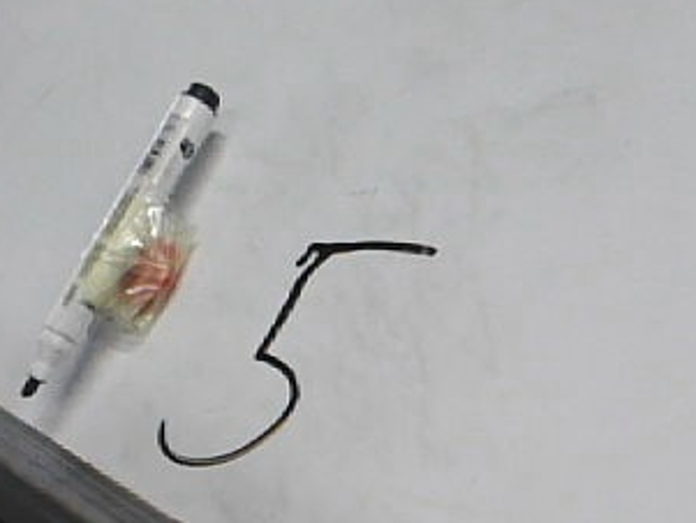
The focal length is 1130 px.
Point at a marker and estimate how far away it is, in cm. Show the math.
Location: (183, 130)
Edges: (28, 396), (209, 87)
Size in the image = √((209 − 28)² + (396 − 87)²) = 358 px
Physical size ≈ 13.1 cm
Depth = focal length × physical size / size in the image = 1130 × 13.1 / 358 = 41.3 cm
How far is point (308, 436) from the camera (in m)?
0.355
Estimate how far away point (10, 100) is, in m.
0.520
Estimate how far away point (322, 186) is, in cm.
39.1
